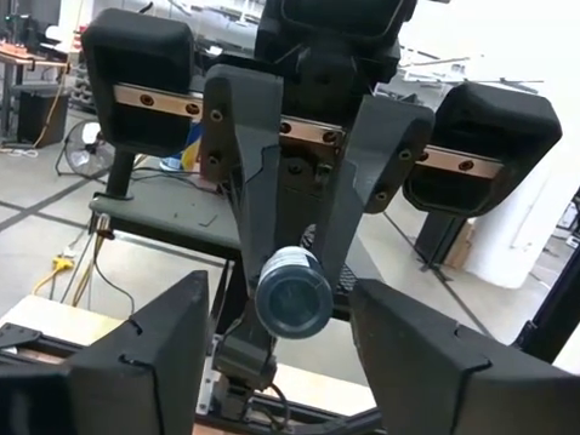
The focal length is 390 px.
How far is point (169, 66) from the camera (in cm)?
15.9
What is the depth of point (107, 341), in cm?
6.5
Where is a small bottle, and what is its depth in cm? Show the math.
Location: (291, 296)
Edges: (256, 310), (325, 279)
Size in the image = sqrt((325 - 256)^2 + (310 - 279)^2) = 76 px
Real size ≈ 1.8 cm
Distance = focal length * real size / size in the image = 390 * 1.8 / 76 = 9.2 cm
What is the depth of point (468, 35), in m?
3.94
